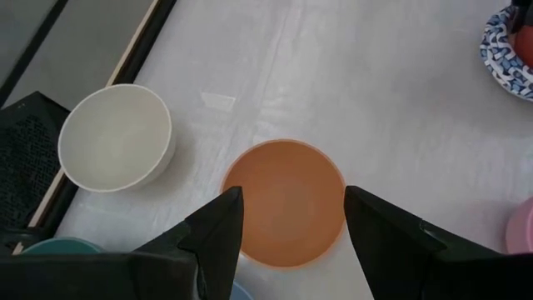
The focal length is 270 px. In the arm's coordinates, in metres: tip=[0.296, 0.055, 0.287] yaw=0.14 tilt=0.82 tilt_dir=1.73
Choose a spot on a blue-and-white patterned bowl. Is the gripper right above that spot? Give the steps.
Blue-and-white patterned bowl: at (508, 67)
Spot straight below the gripper: (283, 258)
Offset right in the image ≈ 0.314 m
Offset up in the image ≈ 0.235 m
Image right, in the arm's axes = (cos(yaw), sin(yaw)) = (cos(0.14), sin(0.14)) = (0.990, 0.140)
Image up, in the arm's axes = (-sin(yaw), cos(yaw)) = (-0.140, 0.990)
Move = offset right × image right + offset up × image up = 0.314 × (0.990, 0.140) + 0.235 × (-0.140, 0.990) = (0.278, 0.277) m
Target = tip + move = (0.296, 0.055) + (0.278, 0.277) = (0.574, 0.332) m
Length of the move = √(0.278² + 0.277²) = 0.392 m
Lined up (within 0.02 m)? 0.392 ≥ 0.02, so no
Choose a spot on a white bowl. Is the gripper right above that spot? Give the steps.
White bowl: at (117, 141)
Spot straight below the gripper: (283, 258)
Offset right in the image ≈ -0.245 m
Offset up in the image ≈ 0.167 m
Image right, in the arm's axes = (cos(yaw), sin(yaw)) = (cos(0.14), sin(0.14)) = (0.990, 0.140)
Image up, in the arm's axes = (-sin(yaw), cos(yaw)) = (-0.140, 0.990)
Move = offset right × image right + offset up × image up = -0.245 × (0.990, 0.140) + 0.167 × (-0.140, 0.990) = (-0.266, 0.131) m
Target = tip + move = (0.296, 0.055) + (-0.266, 0.131) = (0.030, 0.186) m
Length of the move = √((-0.266)² + 0.131²) = 0.297 m
Lined up (within 0.02 m)? 0.297 ≥ 0.02, so no
